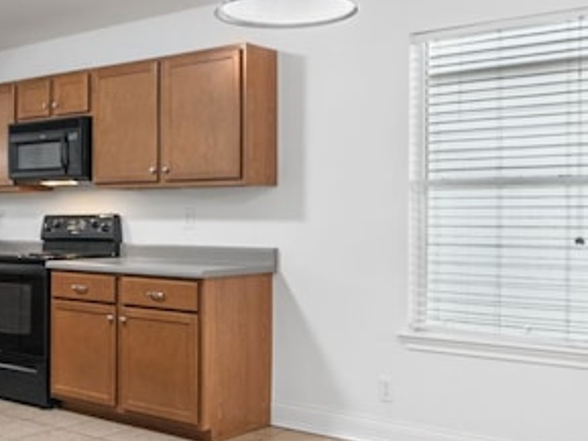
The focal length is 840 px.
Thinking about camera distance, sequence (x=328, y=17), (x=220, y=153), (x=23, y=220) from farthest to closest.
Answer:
(x=23, y=220) > (x=220, y=153) > (x=328, y=17)

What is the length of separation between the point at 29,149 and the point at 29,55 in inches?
38.0

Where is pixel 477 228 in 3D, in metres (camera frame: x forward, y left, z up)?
(4.16, -0.86, -0.04)

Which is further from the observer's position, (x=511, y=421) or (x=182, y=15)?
(x=182, y=15)

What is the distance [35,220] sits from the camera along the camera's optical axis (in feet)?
19.8

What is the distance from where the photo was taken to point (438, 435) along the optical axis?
13.7 feet

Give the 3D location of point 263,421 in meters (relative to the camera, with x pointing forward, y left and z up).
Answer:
(4.66, 0.17, -1.11)

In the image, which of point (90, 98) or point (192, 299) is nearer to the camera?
point (192, 299)

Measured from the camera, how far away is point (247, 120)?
14.8 feet

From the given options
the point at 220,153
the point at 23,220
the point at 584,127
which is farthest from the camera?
the point at 23,220

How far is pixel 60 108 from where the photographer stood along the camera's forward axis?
5355mm

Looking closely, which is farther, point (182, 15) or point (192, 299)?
point (182, 15)

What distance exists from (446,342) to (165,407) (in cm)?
146

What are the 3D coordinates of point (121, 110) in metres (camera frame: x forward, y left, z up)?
(5.01, 1.05, 0.66)

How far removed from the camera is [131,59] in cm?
540

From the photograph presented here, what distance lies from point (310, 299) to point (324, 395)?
51cm

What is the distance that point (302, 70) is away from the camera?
4.62 meters

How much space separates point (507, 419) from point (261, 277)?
4.75ft

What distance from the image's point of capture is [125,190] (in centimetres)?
540

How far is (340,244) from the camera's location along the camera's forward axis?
449cm

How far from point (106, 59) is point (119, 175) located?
96 cm

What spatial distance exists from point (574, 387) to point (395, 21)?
1.93 m

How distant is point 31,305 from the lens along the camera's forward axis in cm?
497
